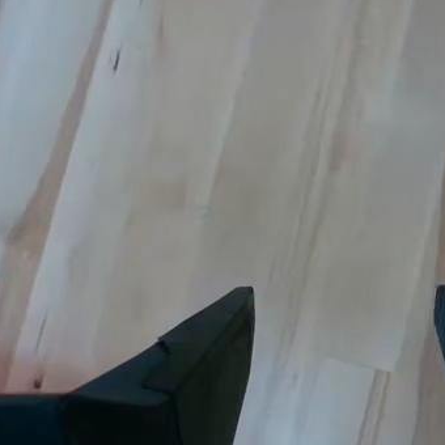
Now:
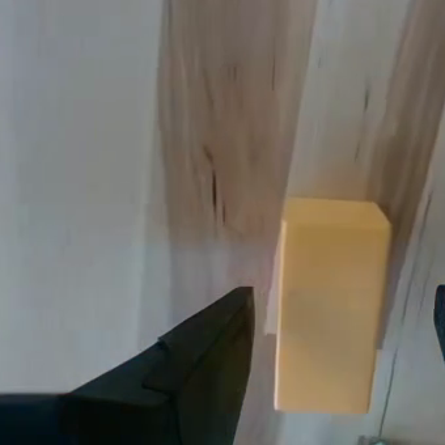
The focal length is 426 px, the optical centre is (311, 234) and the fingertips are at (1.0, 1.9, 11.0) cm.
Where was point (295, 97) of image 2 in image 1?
out of view
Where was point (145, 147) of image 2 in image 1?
[434, 202]
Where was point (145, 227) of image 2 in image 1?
[426, 243]
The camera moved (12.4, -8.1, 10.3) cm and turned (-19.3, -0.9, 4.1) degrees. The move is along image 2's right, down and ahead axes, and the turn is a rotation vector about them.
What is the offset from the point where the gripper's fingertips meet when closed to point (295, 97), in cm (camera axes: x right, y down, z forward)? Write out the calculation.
Same point in image 1: out of view, so can't triangulate
Estimated depth ≈ 12.7 cm
Right of the camera = (x - centre x) × depth / focal length = (295 - 311) × 12.7 / 426 = -0.5 cm
Down from the camera = (y - centre y) × depth / focal length = (97 - 234) × 12.7 / 426 = -4.1 cm
From the fingertips = (right, down, depth) - fingertips = (-0.5, -4.1, 12.7) - (1.0, 1.9, 11.0) = (-1.5, -6.0, 1.7) cm
Would the fingertips close on that exact spot? no
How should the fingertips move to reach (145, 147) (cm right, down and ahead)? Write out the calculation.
Same point in image 1: (434, 202)
Lens distortion: small
Without the rotation = (434, 202) rotated by (19.3, 0.9, -4.1) degrees = (445, 37)
Disparity in x = 445 - 145 = 300 px
Pixels from centre = 445 - 311 = 134 px
Depth = (focal length × move right - pixels from centre × move ahead) / disparity = (426 × 12.4 - 134 × 10.3) / 300 = (5282.4 - 1380.2) / 300 = 3902.2 / 300 = 13.0 cm
Right of the camera = (x - centre x) × depth / focal length = (145 - 311) × 13.0 / 426 = -5.1 cm
Down from the camera = (y - centre y) × depth / focal length = (147 - 234) × 13.0 / 426 = -2.7 cm
From the fingertips = (right, down, depth) - fingertips = (-5.1, -2.7, 13.0) - (1.0, 1.9, 11.0) = (-6.1, -4.6, 2.0) cm
Would the fingertips close on that exact spot? no
